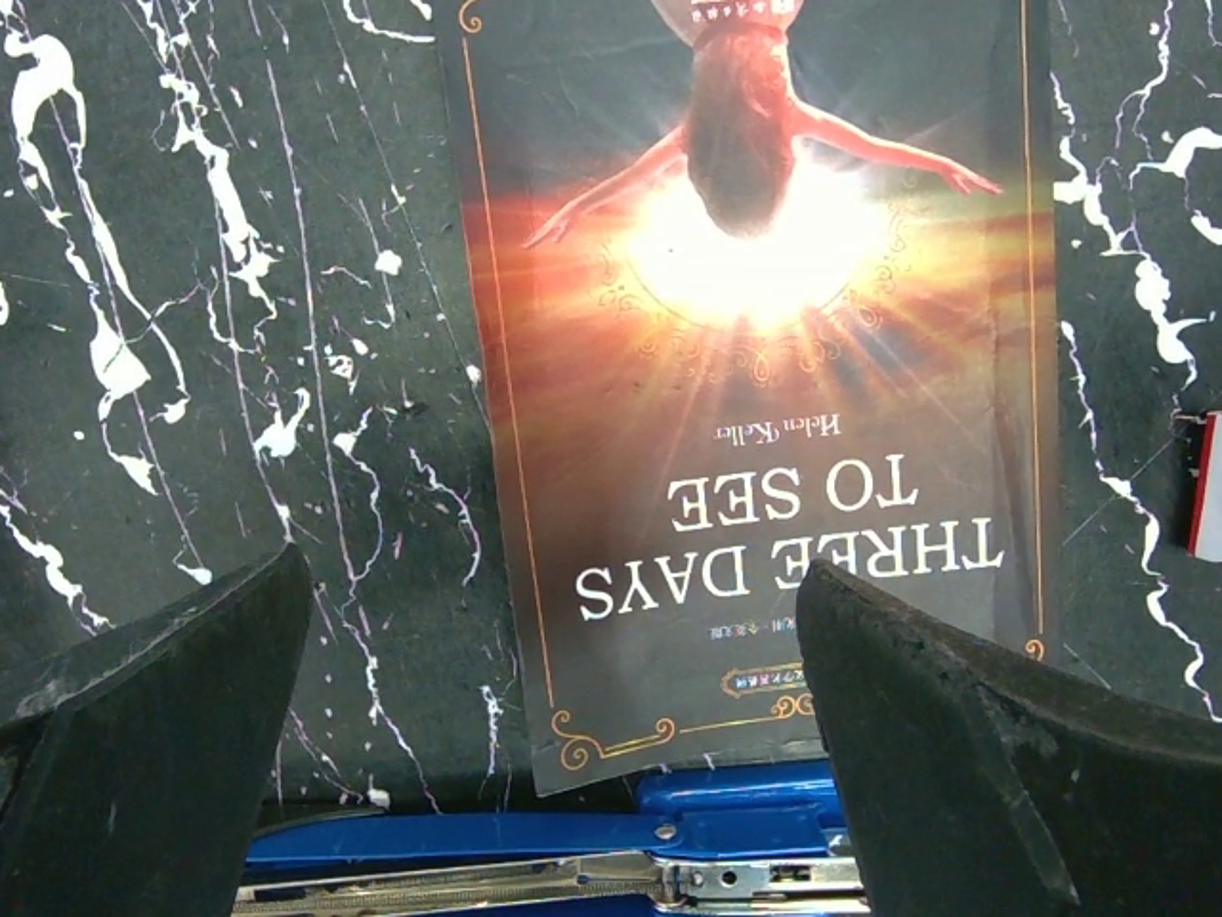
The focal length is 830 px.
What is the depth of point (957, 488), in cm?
21.1
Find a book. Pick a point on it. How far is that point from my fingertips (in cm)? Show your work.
Where the fingertips would meet: pixel (547, 565), depth ≈ 14.9 cm
Book: pixel (757, 167), depth ≈ 19.8 cm
Forward = object depth − fingertip depth = 19.8 − 14.9 = 4.9 cm
Right of the fingertips ≈ 5.0 cm
Down from the fingertips ≈ -9.0 cm
Total distance = √(forward² + right² + down²) = √(4.9² + 5.0² + (-9.0)²) = 11.4 cm
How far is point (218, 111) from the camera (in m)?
0.212
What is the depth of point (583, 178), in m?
0.195
